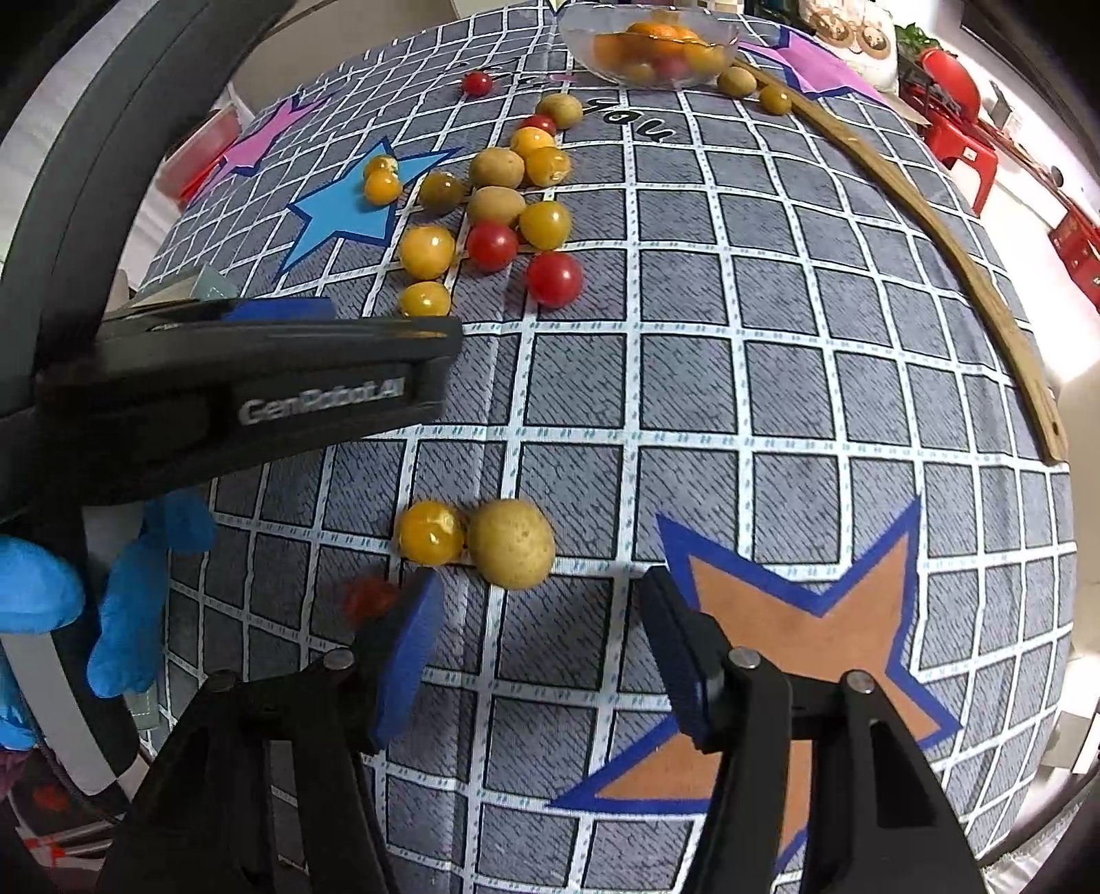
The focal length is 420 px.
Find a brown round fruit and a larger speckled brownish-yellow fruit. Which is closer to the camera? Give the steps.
Brown round fruit: at (494, 166), depth ≈ 15.6 cm
Larger speckled brownish-yellow fruit: at (509, 538), depth ≈ 11.6 cm
Compare the depths: 11.6 < 15.6
Closer to the camera: larger speckled brownish-yellow fruit
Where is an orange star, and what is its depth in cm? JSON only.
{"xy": [842, 628], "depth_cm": 10.7}
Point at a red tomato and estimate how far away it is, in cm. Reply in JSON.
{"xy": [555, 277], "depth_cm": 14.0}
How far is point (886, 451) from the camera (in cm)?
11.7
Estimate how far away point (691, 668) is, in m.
0.073
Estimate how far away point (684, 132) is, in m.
0.171
